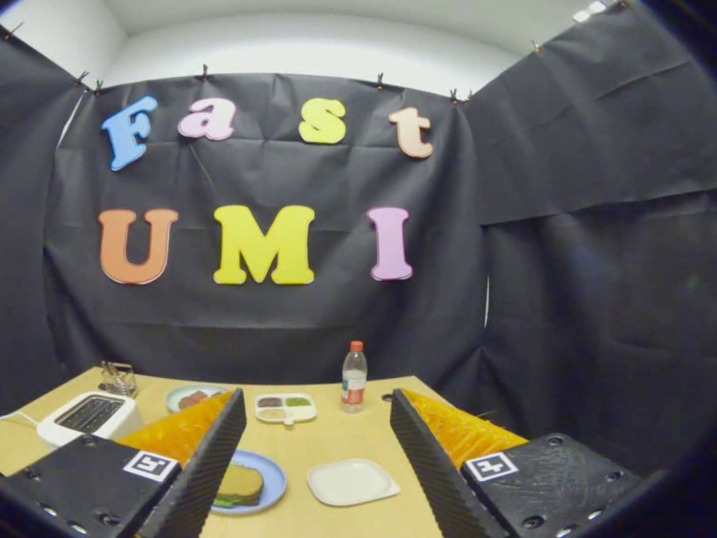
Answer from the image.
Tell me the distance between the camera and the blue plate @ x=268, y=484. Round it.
0.38 meters.
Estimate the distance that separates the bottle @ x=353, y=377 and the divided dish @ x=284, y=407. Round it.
0.21 meters.
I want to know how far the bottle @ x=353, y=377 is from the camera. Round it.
0.71 meters.
